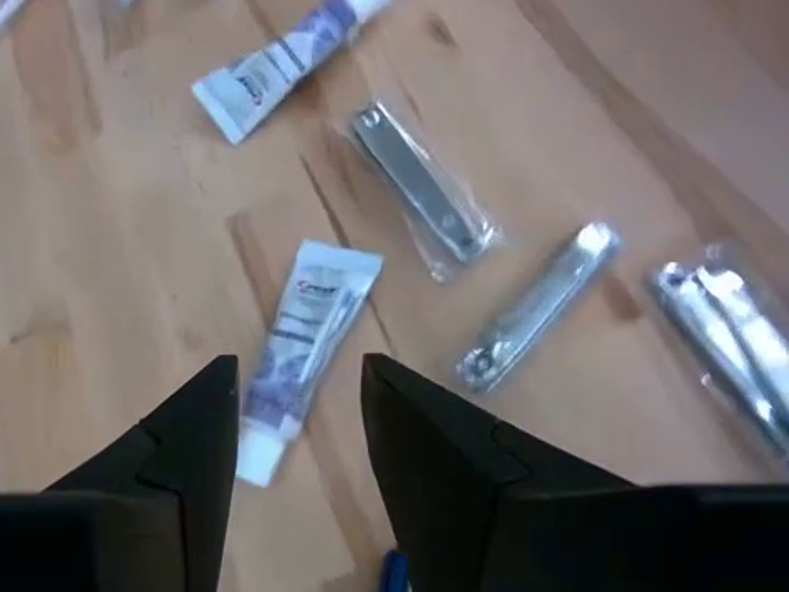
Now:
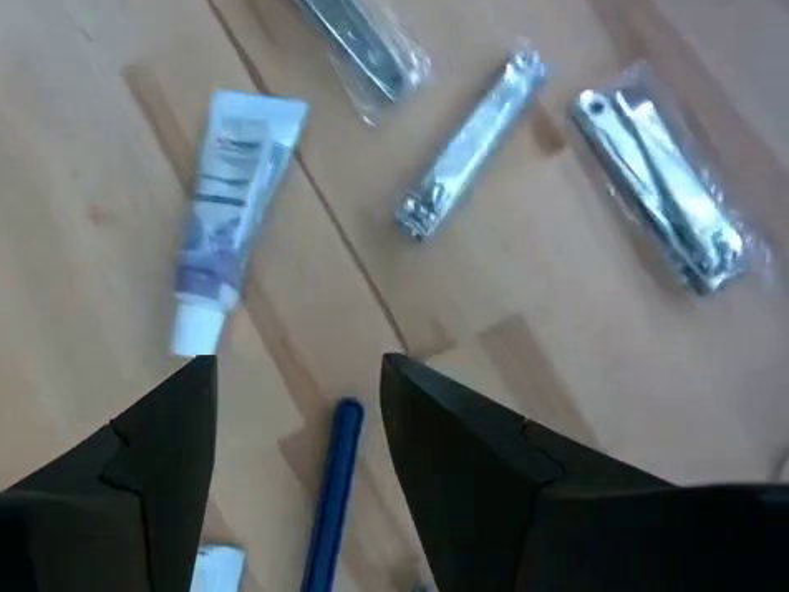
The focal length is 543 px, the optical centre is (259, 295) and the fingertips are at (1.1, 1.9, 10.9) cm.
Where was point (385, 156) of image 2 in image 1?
[452, 310]
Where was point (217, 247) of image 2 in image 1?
[285, 379]
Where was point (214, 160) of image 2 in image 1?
[293, 300]
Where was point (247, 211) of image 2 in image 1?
[317, 348]
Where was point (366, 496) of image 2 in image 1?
out of view
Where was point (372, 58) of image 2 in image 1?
[445, 222]
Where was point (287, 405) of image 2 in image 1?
[338, 548]
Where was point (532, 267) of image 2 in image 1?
[603, 433]
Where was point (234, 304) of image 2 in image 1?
[296, 435]
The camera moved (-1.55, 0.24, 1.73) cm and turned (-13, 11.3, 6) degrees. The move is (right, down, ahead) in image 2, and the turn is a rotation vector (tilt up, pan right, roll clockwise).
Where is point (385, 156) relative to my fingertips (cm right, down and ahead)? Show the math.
Match in image 1: (452, 310)
Lens distortion: small
Without the rotation = (452, 310) rotated by (13, -11.3, -6) degrees = (335, 173)
Parallax in x = 335 - 385 = -50 px
Pixels from centre = 335 - 259 = 76 px
Depth = (focal length · move right - pixels from centre · move ahead) / parallax = (543 · (-1.55) - 76 · 1.73) / (-50) = (-841.65 - 131.48) / (-50) = -973.13 / (-50) = 19.5 cm
Right of the camera = (x - centre x) · depth / focal length = (385 - 259) · 19.5 / 543 = 4.5 cm
Down from the camera = (y - centre y) · depth / focal length = (156 - 295) · 19.5 / 543 = -5.0 cm
Offset = (right, down, depth) - fingertips = (4.5, -5.0, 19.5) - (1.1, 1.9, 10.9) = (3.4, -6.9, 8.6) cm
Between the fingers? no
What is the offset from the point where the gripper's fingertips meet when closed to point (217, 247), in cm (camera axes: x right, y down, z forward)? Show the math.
Match in image 1: (285, 379)
Lens distortion: small
Without the rotation = (285, 379) rotated by (13, -11.3, -6) degrees = (179, 258)
Parallax in x = 179 - 217 = -38 px
Pixels from centre = 179 - 259 = -80 px
Depth = (focal length · move right - pixels from centre · move ahead) / parallax = (543 · (-1.55) - (-80) · 1.73) / (-38) = (-841.65 - (-138.4)) / (-38) = -703.25 / (-38) = 18.5 cm
Right of the camera = (x - centre x) · depth / focal length = (217 - 259) · 18.5 / 543 = -1.4 cm
Down from the camera = (y - centre y) · depth / focal length = (247 - 295) · 18.5 / 543 = -1.6 cm
Offset = (right, down, depth) - fingertips = (-1.4, -1.6, 18.5) - (1.1, 1.9, 10.9) = (-2.5, -3.5, 7.6) cm
Between the fingers? no
